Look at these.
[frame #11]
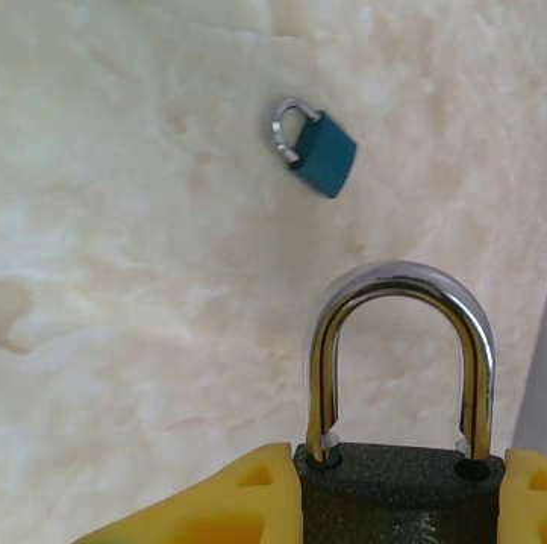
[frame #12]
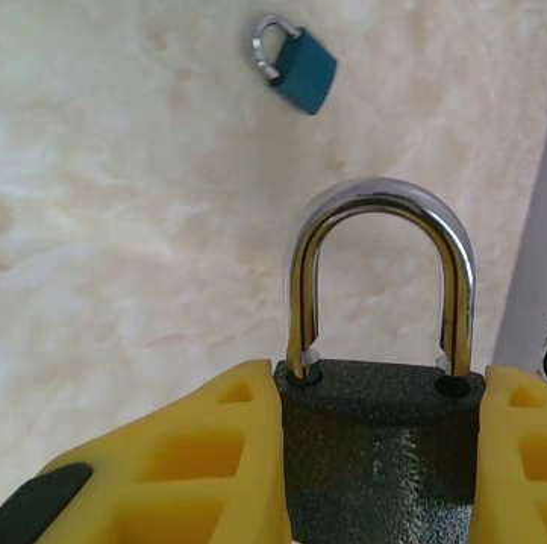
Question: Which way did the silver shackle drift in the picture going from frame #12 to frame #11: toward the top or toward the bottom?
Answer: toward the bottom

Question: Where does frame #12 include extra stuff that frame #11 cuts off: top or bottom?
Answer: bottom

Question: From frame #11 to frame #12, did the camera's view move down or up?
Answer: down

